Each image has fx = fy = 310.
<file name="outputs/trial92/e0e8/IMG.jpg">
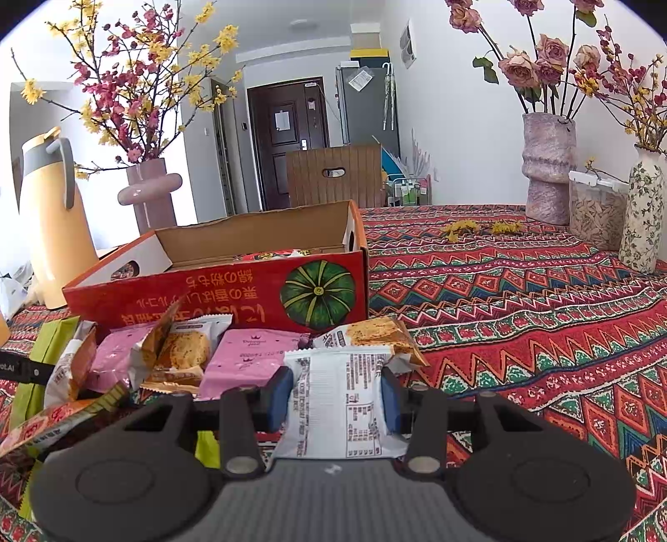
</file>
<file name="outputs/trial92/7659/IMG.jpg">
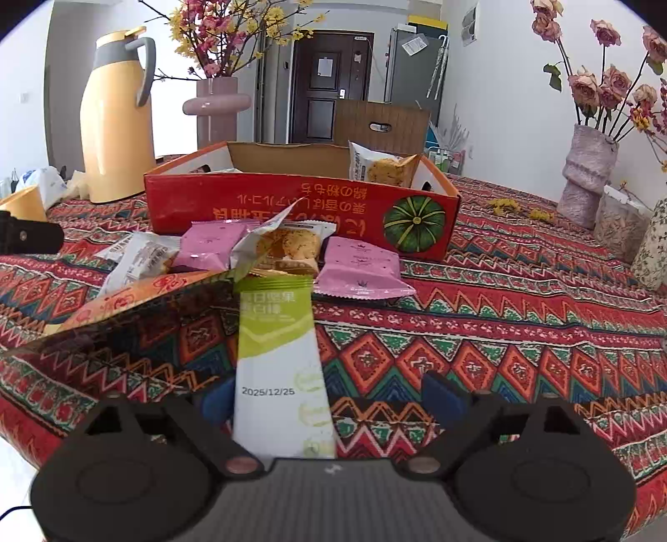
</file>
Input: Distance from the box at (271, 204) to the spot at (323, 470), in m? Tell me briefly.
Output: Straight-line distance, the spot at (323, 470) to the box at (271, 204): 0.258m.
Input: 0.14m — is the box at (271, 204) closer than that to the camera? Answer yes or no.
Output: No.
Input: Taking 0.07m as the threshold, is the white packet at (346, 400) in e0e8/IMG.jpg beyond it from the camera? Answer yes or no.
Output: Yes.
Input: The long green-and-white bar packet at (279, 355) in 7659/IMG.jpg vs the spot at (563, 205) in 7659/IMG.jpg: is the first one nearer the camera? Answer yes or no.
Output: Yes.
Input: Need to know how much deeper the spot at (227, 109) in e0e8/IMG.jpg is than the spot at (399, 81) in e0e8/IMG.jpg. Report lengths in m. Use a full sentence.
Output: The range offset of the spot at (227, 109) in e0e8/IMG.jpg beyond the spot at (399, 81) in e0e8/IMG.jpg is 1.043m.
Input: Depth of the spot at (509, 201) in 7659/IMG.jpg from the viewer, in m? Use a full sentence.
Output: Looking through the camera, the spot at (509, 201) in 7659/IMG.jpg is about 0.483m away.
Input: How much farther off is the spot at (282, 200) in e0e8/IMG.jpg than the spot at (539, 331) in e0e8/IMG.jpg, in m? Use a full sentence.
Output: Measured from the camera, the spot at (282, 200) in e0e8/IMG.jpg sits behind the spot at (539, 331) in e0e8/IMG.jpg by 4.467m.
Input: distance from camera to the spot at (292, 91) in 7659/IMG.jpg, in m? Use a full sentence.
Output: Seen from the camera, the spot at (292, 91) in 7659/IMG.jpg lies at a depth of 3.890m.
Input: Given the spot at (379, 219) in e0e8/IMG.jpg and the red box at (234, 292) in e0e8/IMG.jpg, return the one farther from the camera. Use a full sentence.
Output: Checking the spot at (379, 219) in e0e8/IMG.jpg against the red box at (234, 292) in e0e8/IMG.jpg, the farther from the camera turns out to be the spot at (379, 219) in e0e8/IMG.jpg.
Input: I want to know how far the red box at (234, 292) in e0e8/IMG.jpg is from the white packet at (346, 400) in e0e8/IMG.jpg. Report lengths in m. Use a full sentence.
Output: A string stretched from the red box at (234, 292) in e0e8/IMG.jpg to the white packet at (346, 400) in e0e8/IMG.jpg would measure 0.152m.
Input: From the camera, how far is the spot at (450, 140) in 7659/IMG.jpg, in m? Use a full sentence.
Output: Relative to the camera, the spot at (450, 140) in 7659/IMG.jpg sits at a depth of 2.120m.
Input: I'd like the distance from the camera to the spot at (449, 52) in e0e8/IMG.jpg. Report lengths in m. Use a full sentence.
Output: The spot at (449, 52) in e0e8/IMG.jpg lies at roughly 1.098m from the camera.
